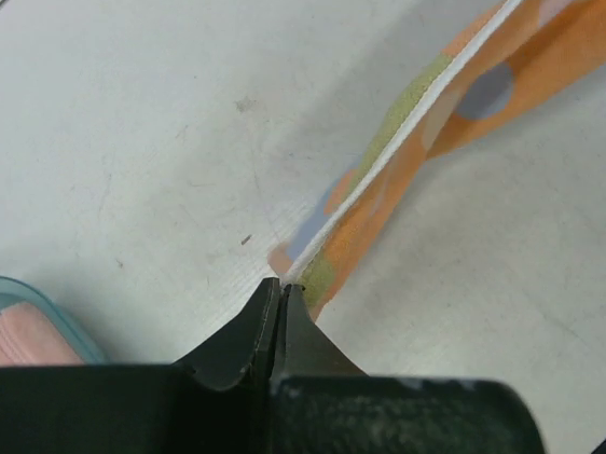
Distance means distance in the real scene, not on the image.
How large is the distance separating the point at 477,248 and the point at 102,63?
40.3cm

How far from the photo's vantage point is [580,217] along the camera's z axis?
14.97 inches

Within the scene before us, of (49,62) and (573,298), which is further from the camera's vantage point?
(49,62)

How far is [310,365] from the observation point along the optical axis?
77 mm

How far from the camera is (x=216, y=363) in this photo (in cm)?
7.7

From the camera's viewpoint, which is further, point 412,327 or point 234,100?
point 234,100

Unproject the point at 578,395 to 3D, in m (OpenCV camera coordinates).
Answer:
(0.241, 0.147, 0.365)

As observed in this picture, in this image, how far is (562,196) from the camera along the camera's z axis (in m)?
0.383

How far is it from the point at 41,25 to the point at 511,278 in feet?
1.710

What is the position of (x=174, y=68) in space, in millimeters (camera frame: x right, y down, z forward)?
(-126, -155, 418)

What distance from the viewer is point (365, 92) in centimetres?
40.4

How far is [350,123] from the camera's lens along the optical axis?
1.317 feet

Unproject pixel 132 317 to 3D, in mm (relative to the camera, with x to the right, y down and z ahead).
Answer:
(-162, 86, 395)

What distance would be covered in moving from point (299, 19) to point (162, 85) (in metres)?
0.148

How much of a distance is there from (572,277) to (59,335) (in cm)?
44.5

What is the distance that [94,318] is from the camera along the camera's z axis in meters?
0.397

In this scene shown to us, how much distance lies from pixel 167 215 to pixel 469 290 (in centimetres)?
28.8

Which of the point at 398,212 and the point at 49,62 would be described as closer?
the point at 398,212

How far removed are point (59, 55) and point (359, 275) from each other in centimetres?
37.1

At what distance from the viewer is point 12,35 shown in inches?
17.00

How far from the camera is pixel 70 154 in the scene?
16.34 inches
